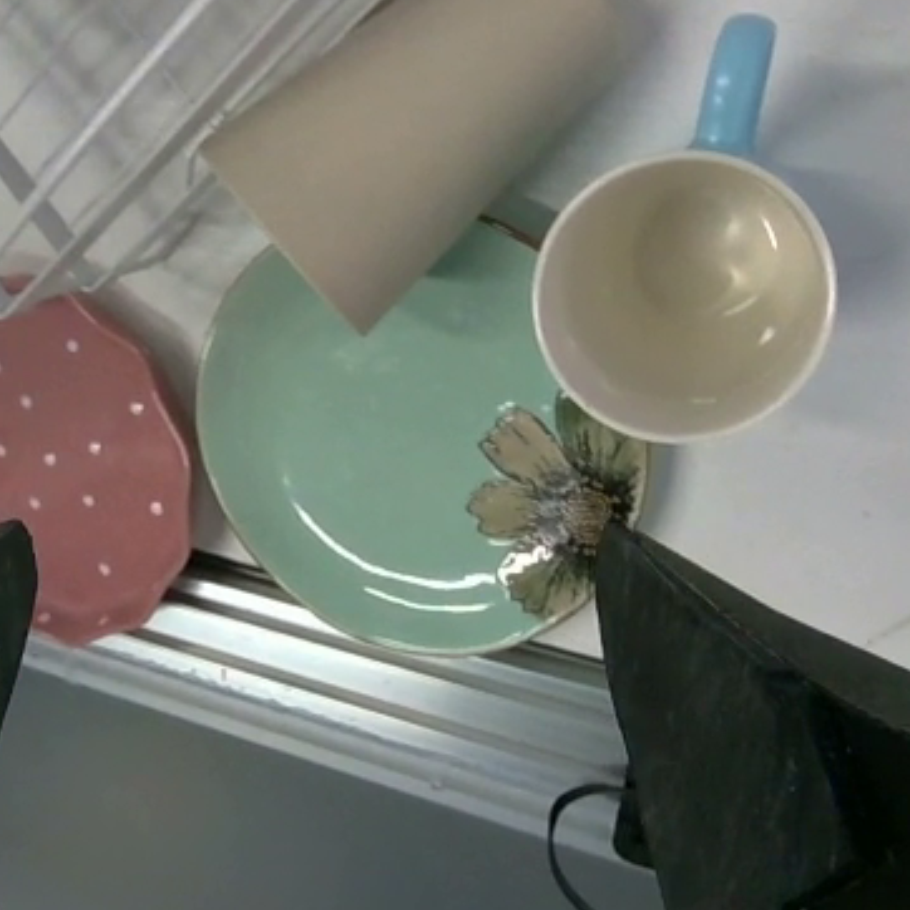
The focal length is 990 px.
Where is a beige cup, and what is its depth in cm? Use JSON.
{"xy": [378, 154], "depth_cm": 31.0}
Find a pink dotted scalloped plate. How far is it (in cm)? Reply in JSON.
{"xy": [36, 421], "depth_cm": 50.6}
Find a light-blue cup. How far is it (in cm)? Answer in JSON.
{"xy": [685, 295], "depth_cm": 36.7}
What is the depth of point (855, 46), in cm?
32.9
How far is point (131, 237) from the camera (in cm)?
46.4
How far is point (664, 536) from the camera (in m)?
0.407
